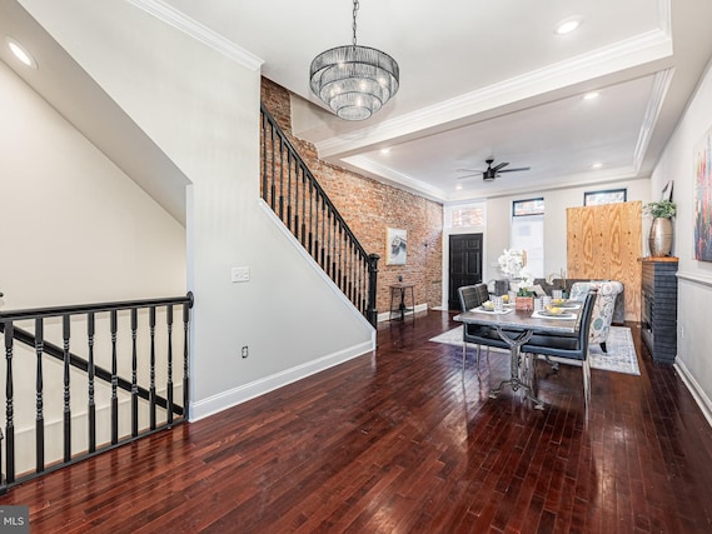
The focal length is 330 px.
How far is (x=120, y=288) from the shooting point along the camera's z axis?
12.0ft

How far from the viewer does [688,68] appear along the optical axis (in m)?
3.02

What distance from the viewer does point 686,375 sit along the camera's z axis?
3.66 meters

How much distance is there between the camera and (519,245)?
8720mm

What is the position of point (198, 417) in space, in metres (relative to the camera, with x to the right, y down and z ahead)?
(-1.34, 1.27, 2.72)

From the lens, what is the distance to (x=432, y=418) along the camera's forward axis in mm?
2830

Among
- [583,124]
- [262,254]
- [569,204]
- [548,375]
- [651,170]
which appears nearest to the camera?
[262,254]

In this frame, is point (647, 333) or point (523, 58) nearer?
point (523, 58)

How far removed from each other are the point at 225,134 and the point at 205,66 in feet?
1.90

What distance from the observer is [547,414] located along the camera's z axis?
2.95 meters

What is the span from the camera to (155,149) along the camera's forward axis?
8.44ft

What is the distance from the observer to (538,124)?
4.80 metres

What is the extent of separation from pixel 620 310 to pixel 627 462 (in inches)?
233

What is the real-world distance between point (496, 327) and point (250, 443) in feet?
7.88

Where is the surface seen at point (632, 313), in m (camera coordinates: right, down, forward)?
(5.77, 0.97, 7.12)

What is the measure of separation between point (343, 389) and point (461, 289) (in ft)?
5.75

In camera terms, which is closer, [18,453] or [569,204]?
[18,453]

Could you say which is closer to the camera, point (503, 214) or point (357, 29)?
point (357, 29)

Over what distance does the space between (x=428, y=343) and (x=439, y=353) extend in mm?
590

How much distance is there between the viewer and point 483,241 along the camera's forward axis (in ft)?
29.9

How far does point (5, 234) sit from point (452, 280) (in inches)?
355

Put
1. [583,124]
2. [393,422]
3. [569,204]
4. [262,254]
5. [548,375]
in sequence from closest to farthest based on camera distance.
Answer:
[393,422]
[262,254]
[548,375]
[583,124]
[569,204]

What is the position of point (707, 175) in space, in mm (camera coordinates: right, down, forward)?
(3007, -782, 2944)
